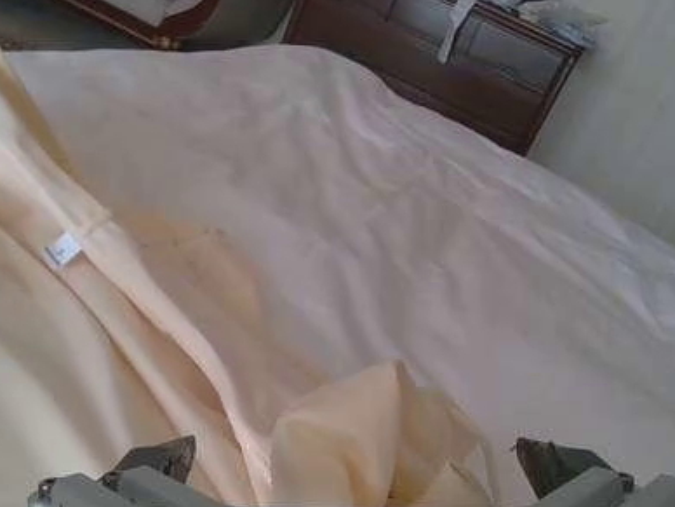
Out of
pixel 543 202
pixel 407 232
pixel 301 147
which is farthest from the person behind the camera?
pixel 543 202

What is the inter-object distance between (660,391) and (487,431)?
26.5 centimetres

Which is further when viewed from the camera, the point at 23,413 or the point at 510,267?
the point at 510,267

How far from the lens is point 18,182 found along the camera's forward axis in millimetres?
385

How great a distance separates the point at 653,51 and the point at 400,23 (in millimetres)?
1144

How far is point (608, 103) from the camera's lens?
316.3cm

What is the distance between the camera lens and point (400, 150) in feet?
3.329

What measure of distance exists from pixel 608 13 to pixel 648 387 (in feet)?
9.444

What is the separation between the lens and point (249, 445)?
298 millimetres

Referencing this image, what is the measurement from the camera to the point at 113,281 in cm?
35.9

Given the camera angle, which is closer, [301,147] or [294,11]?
[301,147]

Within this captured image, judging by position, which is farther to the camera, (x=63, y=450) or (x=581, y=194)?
(x=581, y=194)

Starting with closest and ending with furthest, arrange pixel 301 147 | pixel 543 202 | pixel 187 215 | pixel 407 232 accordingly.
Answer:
pixel 187 215 < pixel 407 232 < pixel 301 147 < pixel 543 202

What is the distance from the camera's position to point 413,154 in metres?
1.022

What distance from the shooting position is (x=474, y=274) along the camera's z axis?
66.7cm

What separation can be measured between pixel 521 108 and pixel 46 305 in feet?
8.823

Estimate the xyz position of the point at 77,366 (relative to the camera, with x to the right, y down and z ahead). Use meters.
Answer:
(-0.123, 0.054, 0.316)

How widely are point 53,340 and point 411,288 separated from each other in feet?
1.031

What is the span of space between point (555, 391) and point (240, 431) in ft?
0.974

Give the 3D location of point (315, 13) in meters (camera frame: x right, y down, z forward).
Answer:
(-0.093, -1.018, 2.953)

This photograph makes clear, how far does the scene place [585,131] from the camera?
322.1 cm

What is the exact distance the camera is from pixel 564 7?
2752 millimetres

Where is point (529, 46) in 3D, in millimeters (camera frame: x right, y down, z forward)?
(754, -811, 2733)
